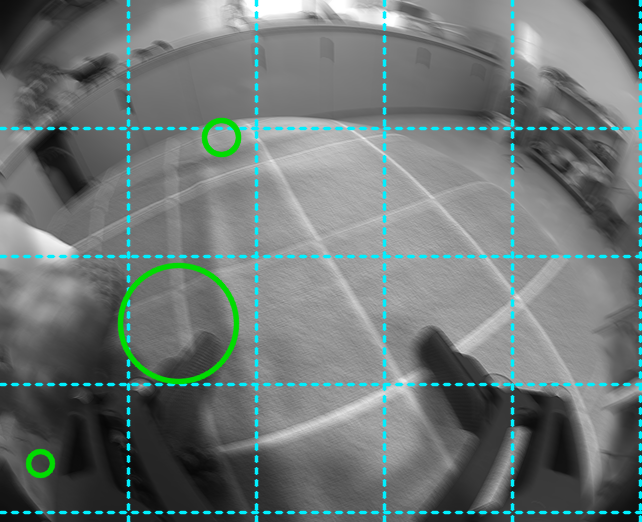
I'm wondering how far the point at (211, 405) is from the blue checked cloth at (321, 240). roughly 11.1 centimeters
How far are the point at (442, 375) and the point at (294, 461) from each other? roughly 7.3 centimeters
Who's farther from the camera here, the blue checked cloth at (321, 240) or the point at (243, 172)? the point at (243, 172)
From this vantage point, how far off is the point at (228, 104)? roughly 121.0 centimeters
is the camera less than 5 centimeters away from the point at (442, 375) no
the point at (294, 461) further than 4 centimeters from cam yes
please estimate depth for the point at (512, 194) roughly 120.5 centimeters
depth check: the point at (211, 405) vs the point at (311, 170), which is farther the point at (311, 170)
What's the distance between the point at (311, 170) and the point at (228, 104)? roughly 145.6 centimeters
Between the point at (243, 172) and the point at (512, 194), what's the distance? roughly 172.0 centimeters
